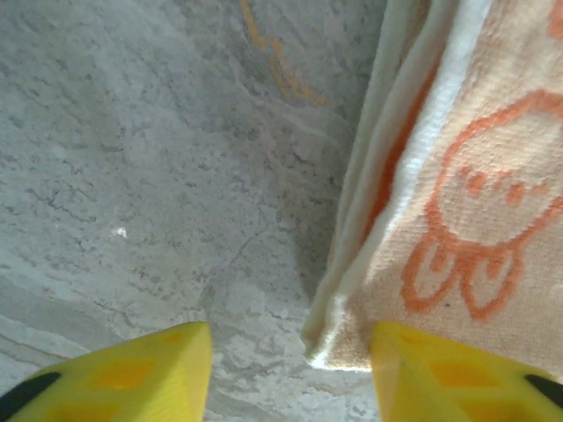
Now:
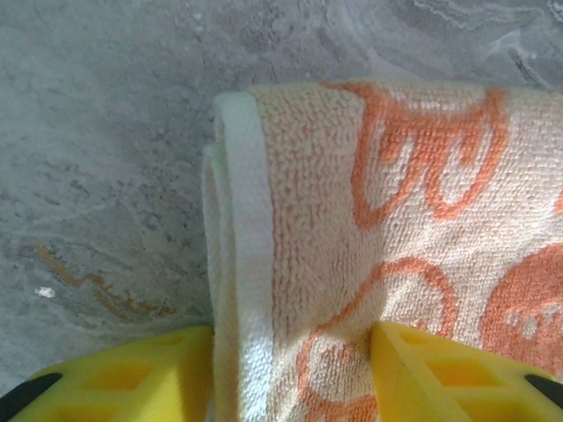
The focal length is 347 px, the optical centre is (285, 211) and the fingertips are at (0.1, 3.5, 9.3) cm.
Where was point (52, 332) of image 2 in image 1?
[223, 86]
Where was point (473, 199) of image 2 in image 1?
out of view
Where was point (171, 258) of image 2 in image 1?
[340, 49]
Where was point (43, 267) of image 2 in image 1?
[238, 17]
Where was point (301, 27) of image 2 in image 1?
out of view
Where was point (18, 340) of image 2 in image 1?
[195, 83]
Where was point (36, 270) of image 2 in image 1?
[232, 17]
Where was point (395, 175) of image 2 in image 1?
out of view
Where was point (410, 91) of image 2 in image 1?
out of view
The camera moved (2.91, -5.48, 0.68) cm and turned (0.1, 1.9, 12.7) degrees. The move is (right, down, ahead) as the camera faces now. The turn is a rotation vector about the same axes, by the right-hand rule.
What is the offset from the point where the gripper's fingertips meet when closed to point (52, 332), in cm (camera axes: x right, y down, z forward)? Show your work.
Same point in image 1: (223, 86)
Lens distortion: small
With the camera's turn undone = (223, 86) rotated by (-0.1, -1.9, -12.7) degrees = (185, 104)
Disparity in y = 104 − 332 = -228 px
Pixels from centre = 104 − 211 = -107 px
Depth = (focal length × move down − pixels from centre × move ahead) / disparity = (347 × (-5.48) − (-107) × 0.68) / (-228) = (-1901.56 − (-72.76)) / (-228) = -1828.8 / (-228) = 8.0 cm
Right of the camera = (x − centre x) × depth / focal length = (52 − 285) × 8.0 / 347 = -5.4 cm
Down from the camera = (y − centre y) × depth / focal length = (332 − 211) × 8.0 / 347 = 2.8 cm
From the fingertips = (right, down, depth) − fingertips = (-5.4, 2.8, 8.0) − (0.1, 3.5, 9.3) = (-5.5, -0.7, -1.3) cm
Between the fingers? no
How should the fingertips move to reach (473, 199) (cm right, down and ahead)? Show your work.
Same point in image 1: out of view, so can't triangulate
Estimated depth ≈ 8.7 cm
Right of the camera = (x − centre x) × depth / focal length = (473 − 285) × 8.7 / 347 = 4.7 cm
Down from the camera = (y − centre y) × depth / focal length = (199 − 211) × 8.7 / 347 = -0.3 cm
From the fingertips = (right, down, depth) − fingertips = (4.7, -0.3, 8.7) − (0.1, 3.5, 9.3) = (4.6, -3.8, -0.6) cm
Between the fingers? no
